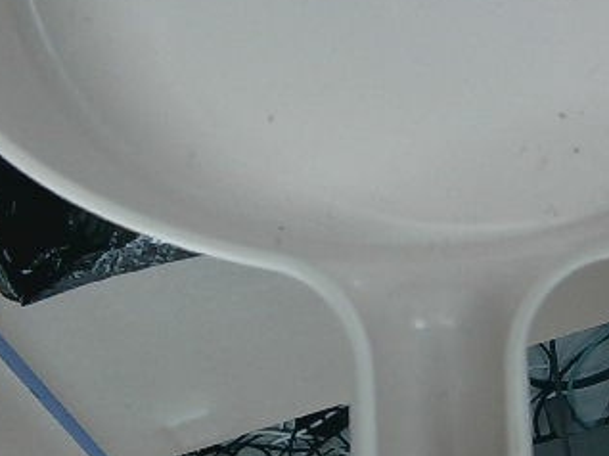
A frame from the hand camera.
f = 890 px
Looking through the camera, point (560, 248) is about 6 inches away.
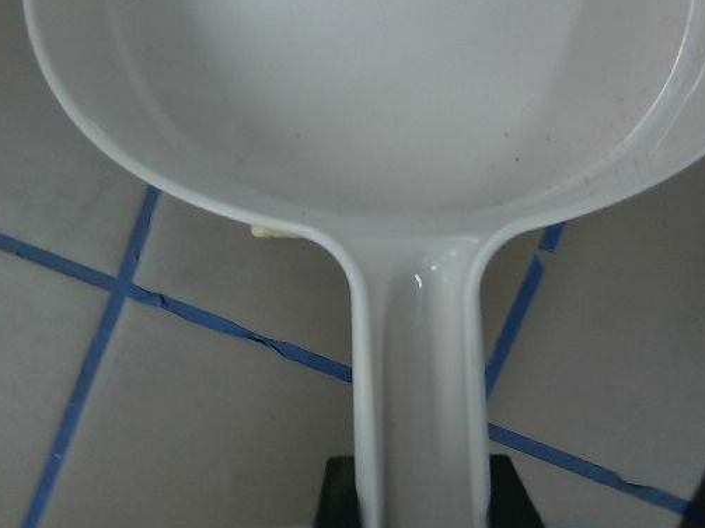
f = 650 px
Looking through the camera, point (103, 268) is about 16 inches away.
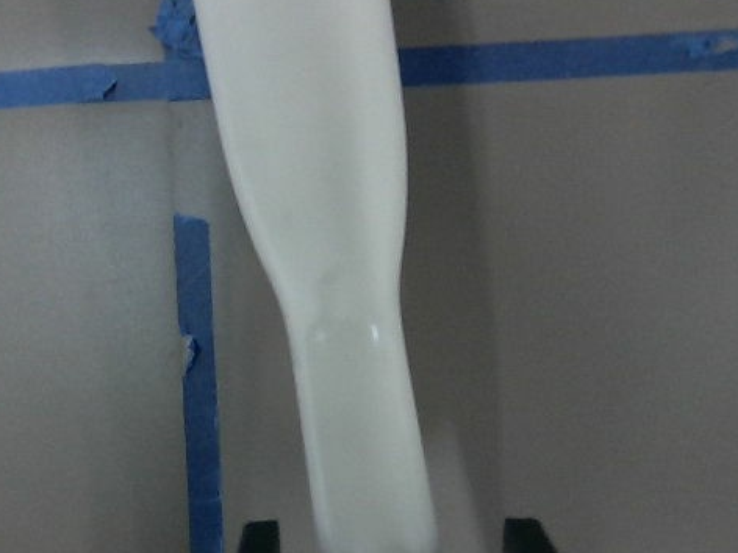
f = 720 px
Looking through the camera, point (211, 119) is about 8 inches away.
